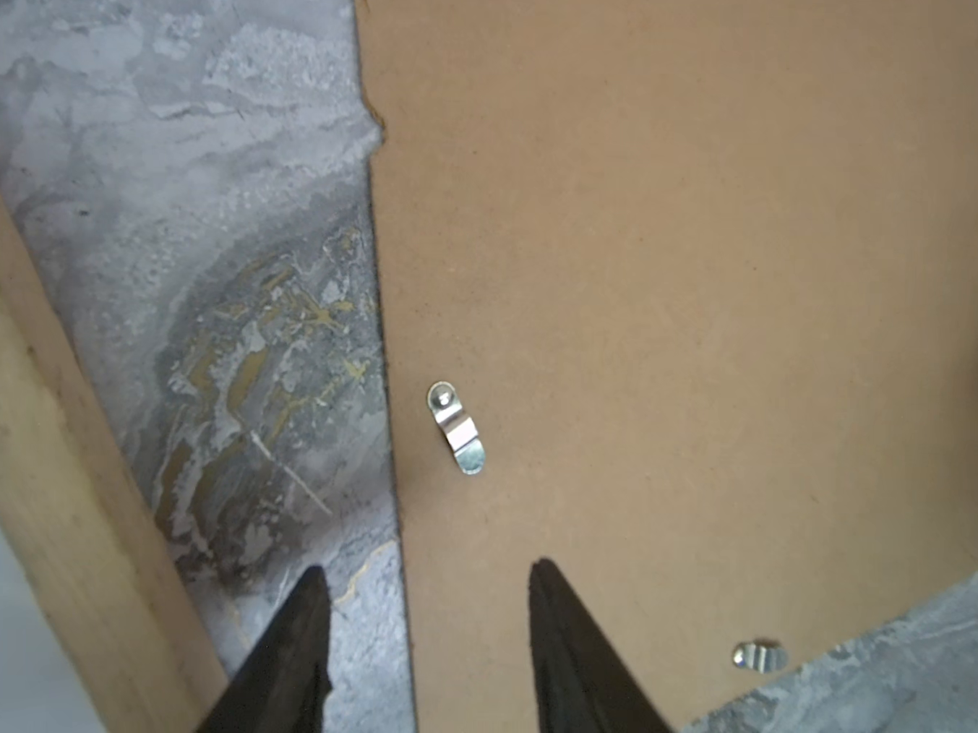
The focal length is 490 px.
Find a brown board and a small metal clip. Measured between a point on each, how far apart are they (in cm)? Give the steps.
Brown board: pixel (690, 92), depth ≈ 15.3 cm
Small metal clip: pixel (454, 421), depth ≈ 12.4 cm
Gap in the image plane ≈ 11.8 cm
Depth gap = 15.3 - 12.4 = 2.9 cm
Total distance = sqrt(gap in the image plane^2 + depth gap^2) = sqrt(11.8^2 + 2.9^2) = 12.2 cm
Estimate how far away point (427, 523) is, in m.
0.123
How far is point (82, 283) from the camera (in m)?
0.099
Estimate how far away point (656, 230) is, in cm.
14.8
